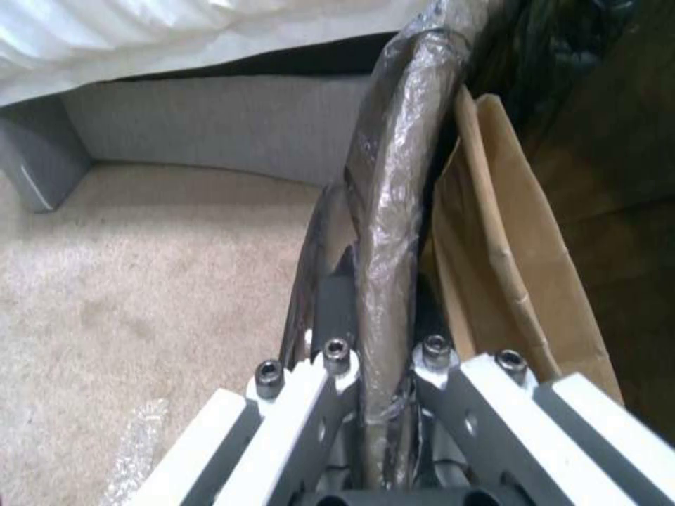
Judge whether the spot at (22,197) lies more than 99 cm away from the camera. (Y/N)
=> N
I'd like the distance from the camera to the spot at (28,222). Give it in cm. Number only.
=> 60.0
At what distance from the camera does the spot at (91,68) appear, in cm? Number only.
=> 49.0
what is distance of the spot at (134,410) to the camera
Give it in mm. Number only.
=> 388
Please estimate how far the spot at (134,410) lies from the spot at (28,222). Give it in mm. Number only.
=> 417
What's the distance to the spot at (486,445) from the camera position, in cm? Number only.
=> 8.1
